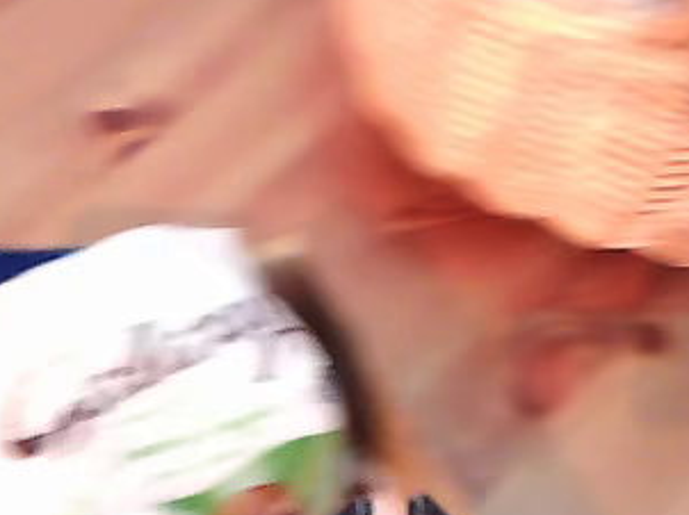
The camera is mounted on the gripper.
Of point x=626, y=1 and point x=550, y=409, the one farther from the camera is point x=550, y=409.
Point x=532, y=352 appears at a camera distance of 35.6 centimeters.
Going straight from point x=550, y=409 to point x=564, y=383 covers 1.1 centimeters.
